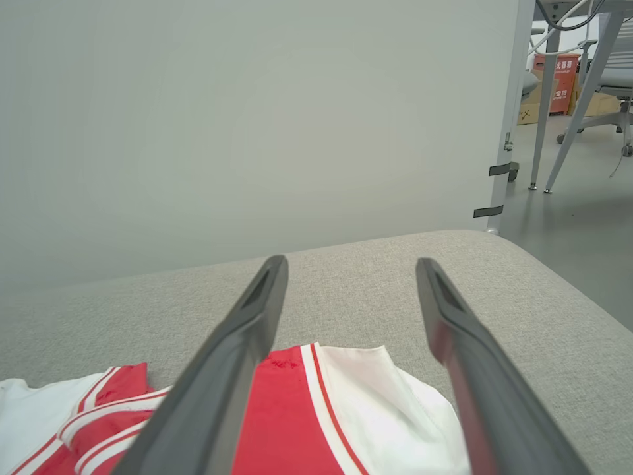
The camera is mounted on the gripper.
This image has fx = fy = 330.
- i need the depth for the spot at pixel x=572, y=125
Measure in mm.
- 1304mm
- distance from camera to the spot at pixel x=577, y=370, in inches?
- 10in
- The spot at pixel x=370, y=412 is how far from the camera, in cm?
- 24cm
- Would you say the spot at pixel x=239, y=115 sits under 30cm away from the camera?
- no
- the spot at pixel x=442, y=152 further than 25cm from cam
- yes
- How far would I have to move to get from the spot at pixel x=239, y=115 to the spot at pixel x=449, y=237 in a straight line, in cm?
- 41cm
